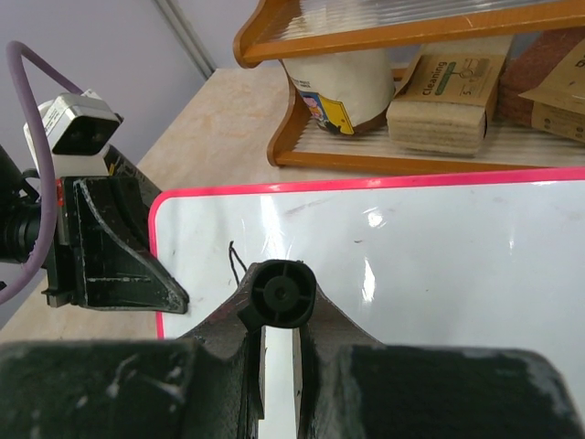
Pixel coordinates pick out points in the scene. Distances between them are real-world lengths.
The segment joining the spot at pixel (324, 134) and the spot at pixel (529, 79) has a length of 250 millimeters.
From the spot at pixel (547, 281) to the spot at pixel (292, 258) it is 135 millimeters.
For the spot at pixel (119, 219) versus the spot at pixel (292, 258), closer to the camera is the spot at pixel (292, 258).
